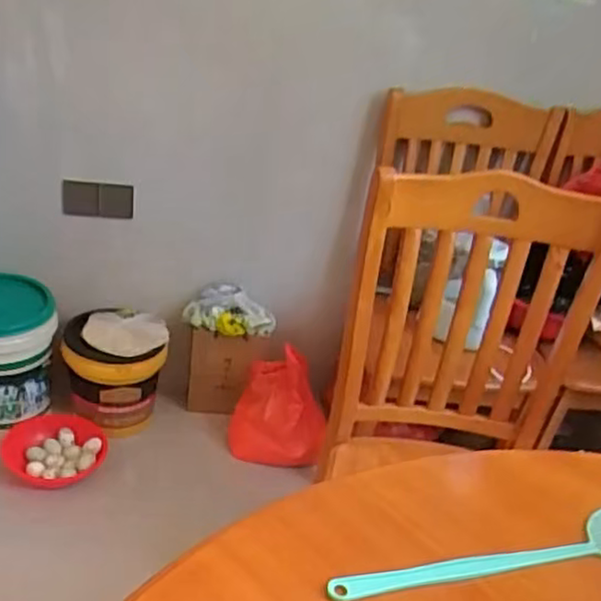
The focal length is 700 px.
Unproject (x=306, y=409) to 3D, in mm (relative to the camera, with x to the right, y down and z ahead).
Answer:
(14, 275, 1751)

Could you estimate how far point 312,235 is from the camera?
1.99 meters

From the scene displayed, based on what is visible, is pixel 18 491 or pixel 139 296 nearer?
pixel 18 491

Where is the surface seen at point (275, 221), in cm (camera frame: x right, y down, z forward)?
(-7.4, -20.9, 196.6)

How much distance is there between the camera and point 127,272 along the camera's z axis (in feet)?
6.18

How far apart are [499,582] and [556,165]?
150.5 cm

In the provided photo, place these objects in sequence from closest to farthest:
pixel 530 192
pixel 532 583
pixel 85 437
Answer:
1. pixel 532 583
2. pixel 530 192
3. pixel 85 437

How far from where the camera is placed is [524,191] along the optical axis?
1.20m

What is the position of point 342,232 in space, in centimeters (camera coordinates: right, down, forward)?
(10.8, -17.9, 199.6)

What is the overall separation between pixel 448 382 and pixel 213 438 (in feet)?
2.23

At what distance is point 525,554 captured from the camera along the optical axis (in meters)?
0.65

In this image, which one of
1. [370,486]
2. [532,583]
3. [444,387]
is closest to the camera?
[532,583]

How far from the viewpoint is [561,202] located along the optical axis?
1.19 metres

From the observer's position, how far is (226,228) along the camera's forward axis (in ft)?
6.22

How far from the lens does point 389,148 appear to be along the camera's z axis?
1869 mm

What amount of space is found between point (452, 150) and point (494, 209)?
0.71 metres

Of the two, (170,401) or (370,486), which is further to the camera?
(170,401)

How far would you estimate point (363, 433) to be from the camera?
129.8 centimetres

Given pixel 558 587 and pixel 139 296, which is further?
pixel 139 296

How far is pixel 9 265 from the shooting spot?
1.87 m

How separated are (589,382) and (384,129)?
0.79m

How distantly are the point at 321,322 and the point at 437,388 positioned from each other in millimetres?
572

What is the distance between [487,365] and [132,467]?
0.94 m
